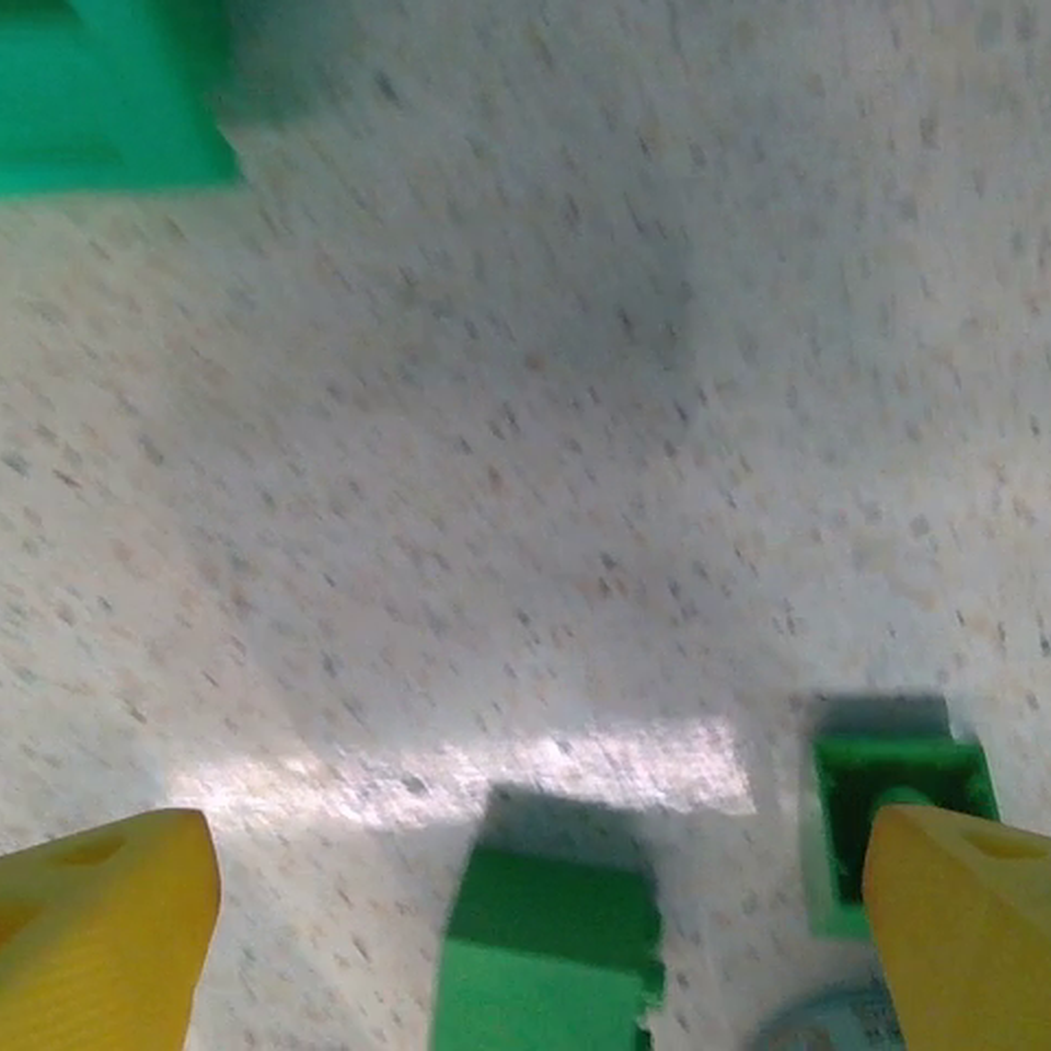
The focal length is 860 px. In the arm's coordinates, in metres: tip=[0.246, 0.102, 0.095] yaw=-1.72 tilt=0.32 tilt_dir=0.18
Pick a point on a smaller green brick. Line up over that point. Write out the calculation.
Smaller green brick: pixel (848, 837)
Where the gripper would land: (582, 638)
Offset right in the picture ≈ 0.052 m
Offset up in the picture ≈ -0.034 m
Picture right, in the arm's axes = (cos(yaw), sin(yaw)) = (cos(-1.72), sin(-1.72)) = (-0.149, -0.989)
Picture up, in the arm's axes = (-sin(yaw), cos(yaw)) = (0.989, -0.149)
Move = offset right * picture right + offset up * picture up = 0.052 * (-0.149, -0.989) + (-0.034) * (0.989, -0.149) = (-0.041, -0.046) m
Target = tip + move = (0.246, 0.102) + (-0.041, -0.046) = (0.205, 0.056) m
Length of the move = sqrt((-0.041)^2 + (-0.046)^2) = 0.062 m
Already lined up (within 0.02 m)? 0.062 >= 0.02, so no
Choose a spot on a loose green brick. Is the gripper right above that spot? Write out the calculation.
Loose green brick: pixel (552, 946)
Where the gripper would land: (582, 638)
Offset right in the picture ≈ -0.004 m
Offset up in the picture ≈ -0.052 m
Picture right, in the arm's axes = (cos(yaw), sin(yaw)) = (cos(-1.72), sin(-1.72)) = (-0.149, -0.989)
Picture up, in the arm's axes = (-sin(yaw), cos(yaw)) = (0.989, -0.149)
Move = offset right * picture right + offset up * picture up = -0.004 * (-0.149, -0.989) + (-0.052) * (0.989, -0.149) = (-0.051, 0.012) m
Target = tip + move = (0.246, 0.102) + (-0.051, 0.012) = (0.195, 0.114) m
Length of the move = sqrt((-0.051)^2 + 0.012^2) = 0.052 m
Lined up (within 0.02 m)? 0.052 >= 0.02, so no
